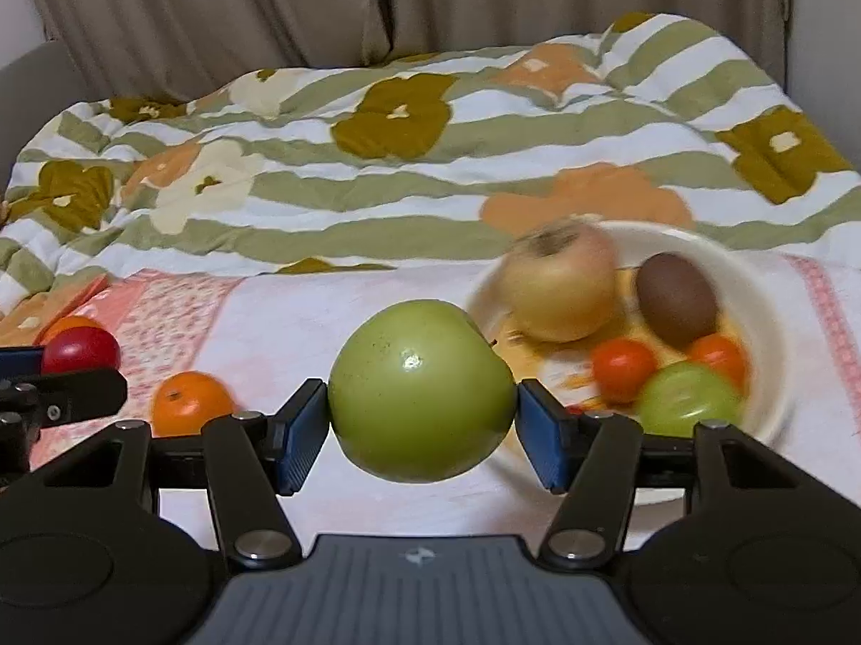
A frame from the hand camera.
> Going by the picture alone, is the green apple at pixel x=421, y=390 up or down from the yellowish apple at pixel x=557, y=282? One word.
Down
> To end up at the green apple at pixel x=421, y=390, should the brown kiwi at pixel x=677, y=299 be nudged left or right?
Left
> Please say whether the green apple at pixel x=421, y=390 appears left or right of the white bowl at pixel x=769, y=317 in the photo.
Left
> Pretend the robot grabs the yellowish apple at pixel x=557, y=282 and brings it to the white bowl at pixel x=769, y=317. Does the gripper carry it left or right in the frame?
Right
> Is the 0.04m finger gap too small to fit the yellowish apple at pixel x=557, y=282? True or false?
True
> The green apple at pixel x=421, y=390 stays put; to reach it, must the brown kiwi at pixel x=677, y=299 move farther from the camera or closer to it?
Closer
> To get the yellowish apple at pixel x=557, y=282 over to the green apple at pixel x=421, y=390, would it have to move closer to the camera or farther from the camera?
Closer
